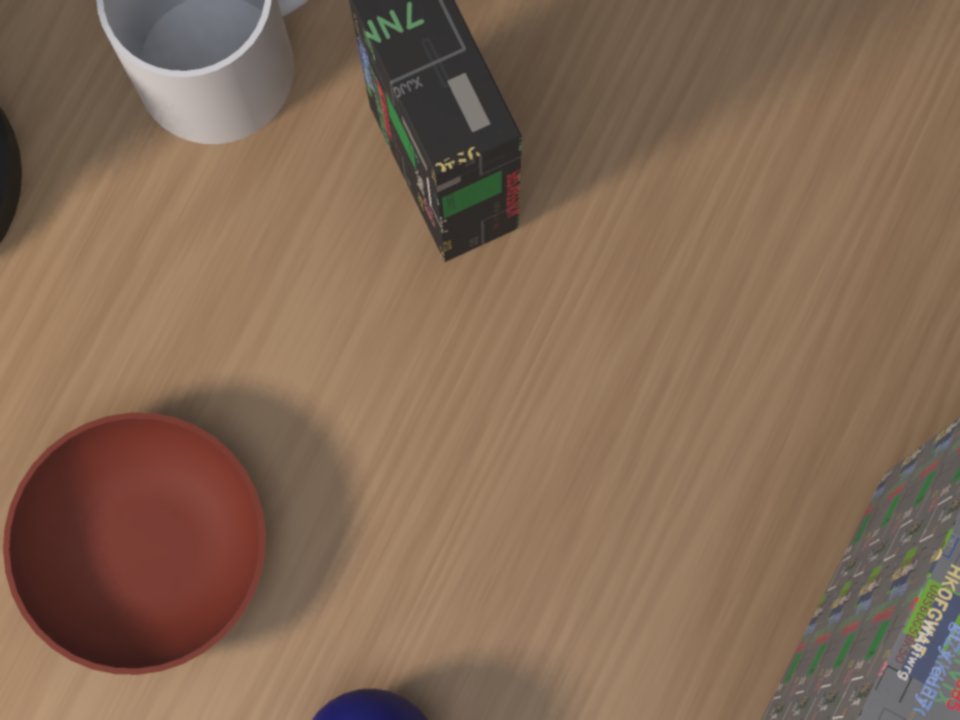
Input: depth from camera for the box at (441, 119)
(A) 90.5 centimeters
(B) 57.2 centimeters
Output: (A)
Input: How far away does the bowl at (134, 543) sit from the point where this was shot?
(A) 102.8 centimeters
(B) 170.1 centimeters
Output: (A)
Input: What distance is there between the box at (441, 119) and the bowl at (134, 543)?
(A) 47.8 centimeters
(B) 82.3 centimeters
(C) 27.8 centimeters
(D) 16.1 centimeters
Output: (C)
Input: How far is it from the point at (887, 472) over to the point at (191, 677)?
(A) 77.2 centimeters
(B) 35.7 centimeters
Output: (B)
